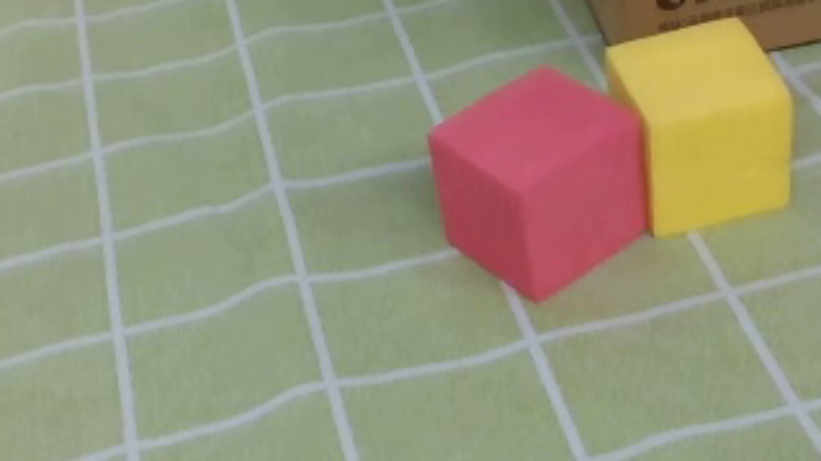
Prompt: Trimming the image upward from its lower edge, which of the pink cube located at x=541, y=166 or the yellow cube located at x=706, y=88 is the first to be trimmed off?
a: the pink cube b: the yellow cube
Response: a

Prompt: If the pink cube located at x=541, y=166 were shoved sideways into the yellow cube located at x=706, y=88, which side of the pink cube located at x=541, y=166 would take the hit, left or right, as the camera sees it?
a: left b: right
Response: b

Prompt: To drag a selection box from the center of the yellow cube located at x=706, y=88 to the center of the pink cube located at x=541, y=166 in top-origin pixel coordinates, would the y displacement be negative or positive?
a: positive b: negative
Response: a

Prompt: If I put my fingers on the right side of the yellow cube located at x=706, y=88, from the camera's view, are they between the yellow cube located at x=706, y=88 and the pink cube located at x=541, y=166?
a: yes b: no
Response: b

